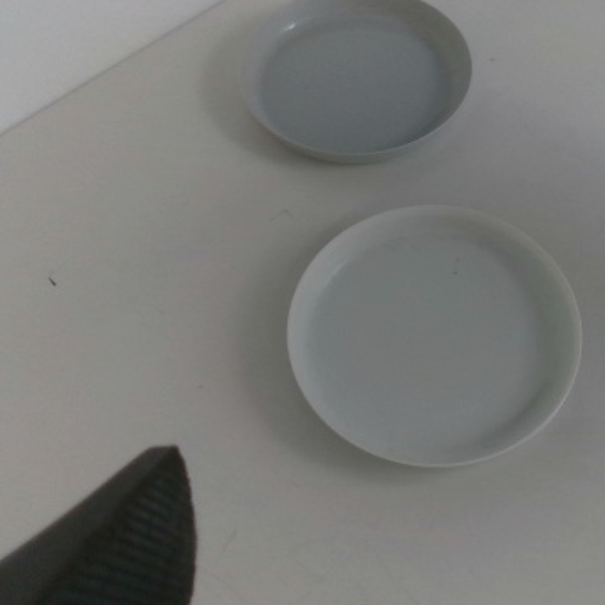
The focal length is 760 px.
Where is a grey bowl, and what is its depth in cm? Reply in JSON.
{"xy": [355, 76], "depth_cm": 66.9}
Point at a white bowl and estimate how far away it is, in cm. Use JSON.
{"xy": [434, 333], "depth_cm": 50.6}
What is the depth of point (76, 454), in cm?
46.4
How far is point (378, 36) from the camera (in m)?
0.699
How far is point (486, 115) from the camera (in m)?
0.650
